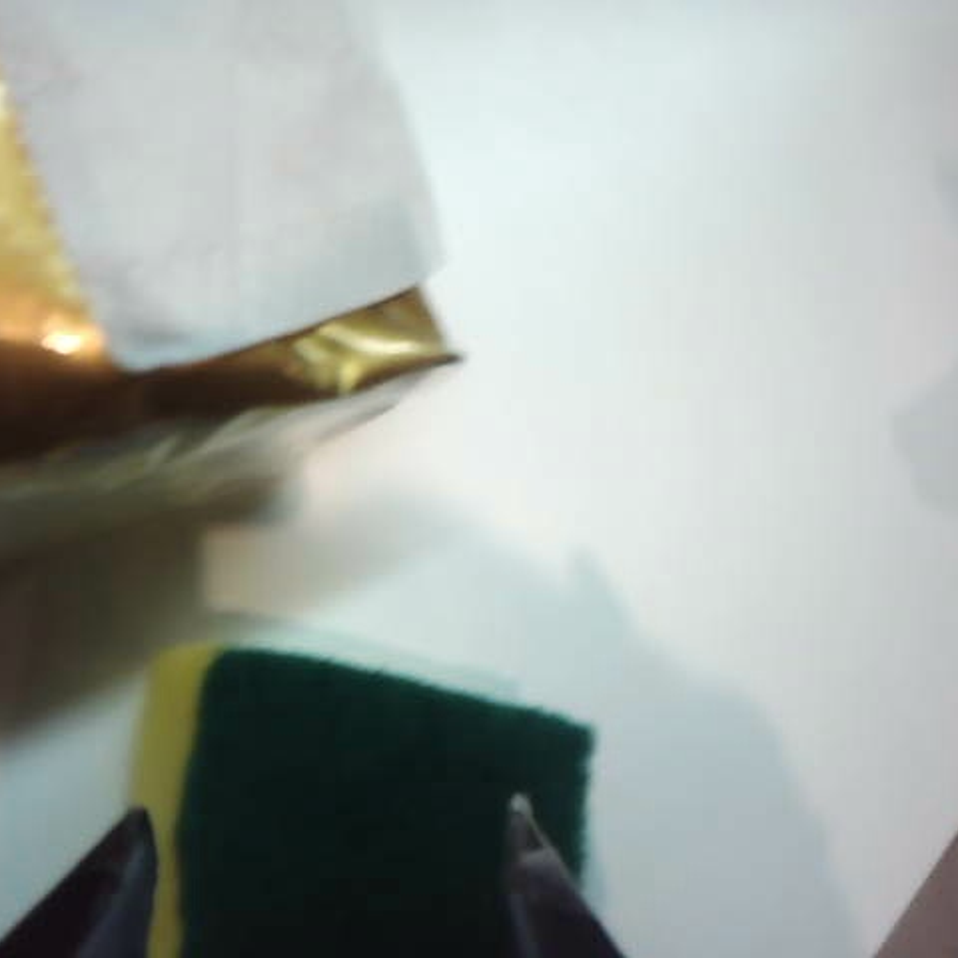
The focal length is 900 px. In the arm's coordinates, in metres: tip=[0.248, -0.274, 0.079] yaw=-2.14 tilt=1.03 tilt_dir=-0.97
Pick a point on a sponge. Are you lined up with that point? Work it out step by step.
Sponge: at (326, 799)
Where the gripper would land if lowered straight down: (223, 846)
Gap right in the picture ≈ 0.014 m
Gap up in the picture ≈ 0.006 m
Picture right, in the arm's axes = (cos(yaw), sin(yaw)) = (cos(-2.14), sin(-2.14)) = (-0.539, -0.842)
Picture up, in the arm's axes = (-sin(yaw), cos(yaw)) = (0.842, -0.539)
Move = gap right * picture right + gap up * picture up = 0.014 * (-0.539, -0.842) + 0.006 * (0.842, -0.539) = (-0.002, -0.015) m
Goal = tip + move = (0.248, -0.274) + (-0.002, -0.015) = (0.246, -0.289) m
Length of the move = sqrt((-0.002)^2 + (-0.015)^2) = 0.015 m
Lined up (within 0.02 m)? 0.015 < 0.02, so yes
